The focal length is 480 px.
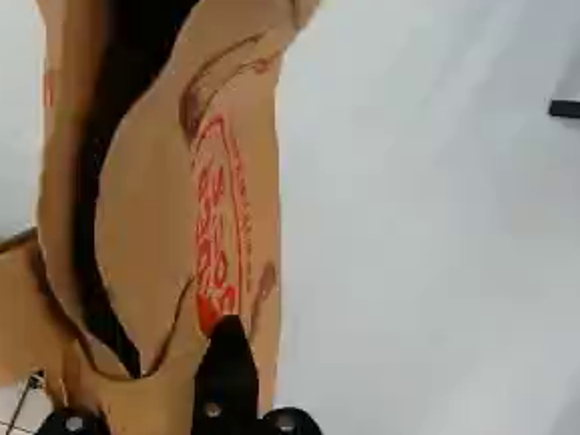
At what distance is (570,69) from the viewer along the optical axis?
97.7cm

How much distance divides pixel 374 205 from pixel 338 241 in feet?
0.308

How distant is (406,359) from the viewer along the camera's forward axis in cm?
108.6

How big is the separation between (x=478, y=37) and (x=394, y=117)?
187 mm

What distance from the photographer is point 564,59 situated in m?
0.967

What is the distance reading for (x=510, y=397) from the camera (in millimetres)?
1197

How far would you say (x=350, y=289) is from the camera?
3.270 ft

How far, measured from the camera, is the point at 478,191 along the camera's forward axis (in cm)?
100.5

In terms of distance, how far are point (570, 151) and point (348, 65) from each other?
1.549 ft

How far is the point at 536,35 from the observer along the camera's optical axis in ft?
3.075

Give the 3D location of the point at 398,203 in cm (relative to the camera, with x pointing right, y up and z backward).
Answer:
(19.4, 2.5, -96.6)

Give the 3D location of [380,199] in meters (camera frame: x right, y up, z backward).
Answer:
(0.160, 0.032, -0.953)

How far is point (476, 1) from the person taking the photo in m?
0.886

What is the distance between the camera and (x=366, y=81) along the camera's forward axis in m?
0.875

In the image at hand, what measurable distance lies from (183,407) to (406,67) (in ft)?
2.788

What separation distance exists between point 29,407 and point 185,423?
380 mm

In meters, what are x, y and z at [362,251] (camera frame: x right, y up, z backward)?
(0.132, -0.067, -0.977)
